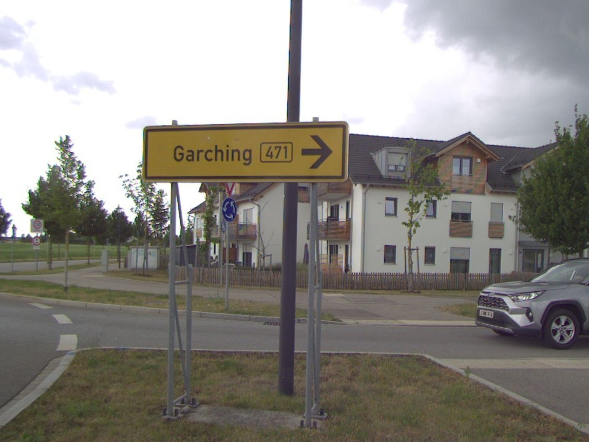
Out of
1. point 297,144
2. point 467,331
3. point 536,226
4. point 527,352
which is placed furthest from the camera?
point 536,226

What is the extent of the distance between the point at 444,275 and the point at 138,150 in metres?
26.2

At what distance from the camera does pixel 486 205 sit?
1306 inches

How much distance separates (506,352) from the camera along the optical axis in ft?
25.6

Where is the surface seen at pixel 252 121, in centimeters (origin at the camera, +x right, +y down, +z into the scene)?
(-34, -76, 414)

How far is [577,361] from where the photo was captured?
283 inches

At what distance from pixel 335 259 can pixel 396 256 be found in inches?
246

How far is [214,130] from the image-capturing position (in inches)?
165

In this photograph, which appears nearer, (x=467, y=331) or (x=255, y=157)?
(x=255, y=157)

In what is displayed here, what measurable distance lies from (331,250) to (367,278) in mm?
10870

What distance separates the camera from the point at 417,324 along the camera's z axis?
1112cm

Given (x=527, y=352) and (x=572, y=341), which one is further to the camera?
(x=572, y=341)

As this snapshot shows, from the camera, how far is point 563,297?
8.84m

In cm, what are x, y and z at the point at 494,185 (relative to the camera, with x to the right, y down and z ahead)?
(1293, -221, 3263)

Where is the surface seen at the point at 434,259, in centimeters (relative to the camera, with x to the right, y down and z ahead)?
(901, 239, 3234)

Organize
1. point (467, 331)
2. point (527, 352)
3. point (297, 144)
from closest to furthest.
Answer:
1. point (297, 144)
2. point (527, 352)
3. point (467, 331)

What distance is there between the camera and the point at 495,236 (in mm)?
33273

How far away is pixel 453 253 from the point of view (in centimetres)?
3269

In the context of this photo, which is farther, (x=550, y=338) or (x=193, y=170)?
(x=550, y=338)

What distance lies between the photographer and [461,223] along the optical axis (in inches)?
1290

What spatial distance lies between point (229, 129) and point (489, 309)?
7.31 meters

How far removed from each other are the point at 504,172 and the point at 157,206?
2713cm

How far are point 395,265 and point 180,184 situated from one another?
28541mm
